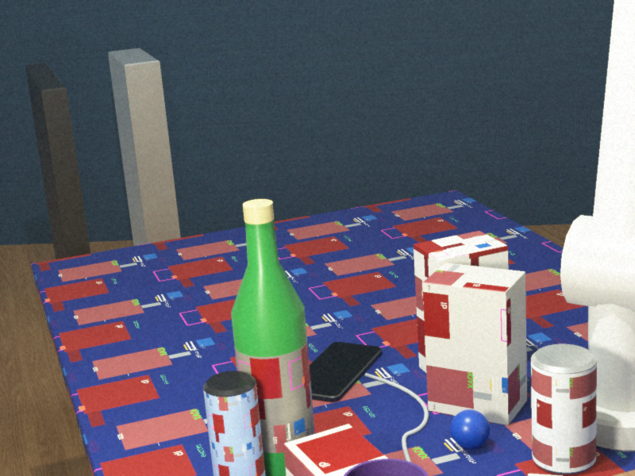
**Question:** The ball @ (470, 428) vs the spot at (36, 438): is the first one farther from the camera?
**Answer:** No

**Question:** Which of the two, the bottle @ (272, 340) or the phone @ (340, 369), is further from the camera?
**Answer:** The phone

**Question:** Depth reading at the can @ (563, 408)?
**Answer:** ~1.109 m

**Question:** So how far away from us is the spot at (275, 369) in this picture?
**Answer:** ~1.113 m

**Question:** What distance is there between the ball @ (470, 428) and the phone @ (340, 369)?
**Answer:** ~0.260 m

